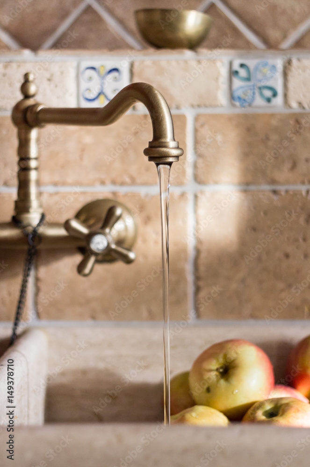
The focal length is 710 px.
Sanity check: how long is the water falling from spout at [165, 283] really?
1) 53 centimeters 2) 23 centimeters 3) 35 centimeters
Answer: 2) 23 centimeters
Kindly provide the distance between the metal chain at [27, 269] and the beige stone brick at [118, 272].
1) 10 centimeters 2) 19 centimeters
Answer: 1) 10 centimeters
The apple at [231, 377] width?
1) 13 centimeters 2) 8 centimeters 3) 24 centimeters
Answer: 2) 8 centimeters
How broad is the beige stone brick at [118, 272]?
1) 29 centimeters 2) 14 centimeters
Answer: 2) 14 centimeters
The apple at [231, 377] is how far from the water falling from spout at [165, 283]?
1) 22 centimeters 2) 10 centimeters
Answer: 2) 10 centimeters
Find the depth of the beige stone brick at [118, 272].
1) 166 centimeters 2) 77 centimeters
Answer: 2) 77 centimeters
